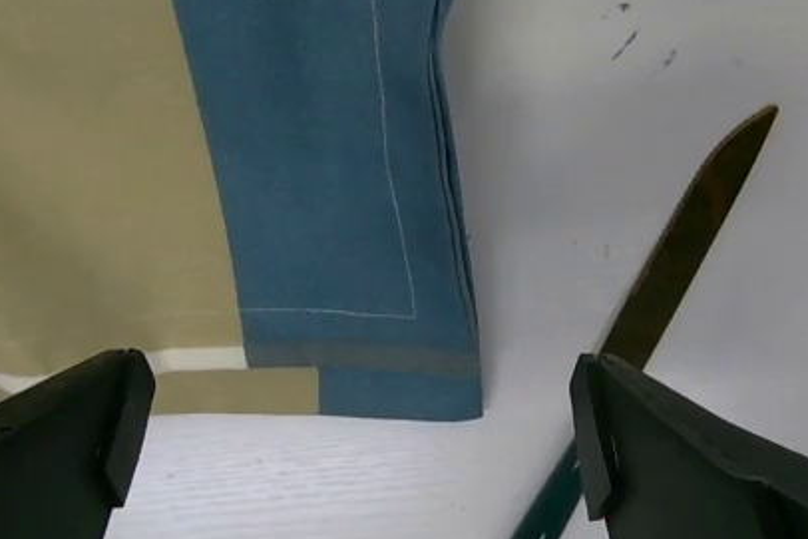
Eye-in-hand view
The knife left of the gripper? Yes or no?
no
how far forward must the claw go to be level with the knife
8.0 centimetres
